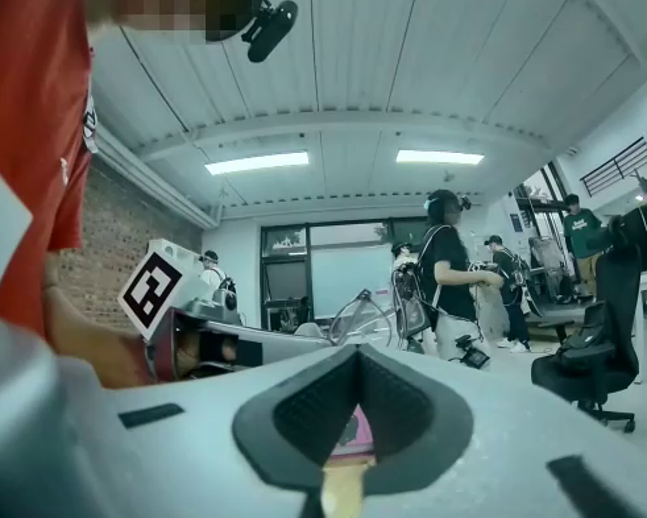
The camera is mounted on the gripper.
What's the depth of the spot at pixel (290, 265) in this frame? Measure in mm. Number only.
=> 3964
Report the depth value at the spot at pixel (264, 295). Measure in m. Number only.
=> 3.881
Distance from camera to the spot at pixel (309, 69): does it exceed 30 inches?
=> yes
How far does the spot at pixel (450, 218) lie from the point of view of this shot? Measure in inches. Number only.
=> 40.6
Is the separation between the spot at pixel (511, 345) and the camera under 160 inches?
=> yes
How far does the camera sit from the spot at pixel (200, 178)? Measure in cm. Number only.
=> 283.4
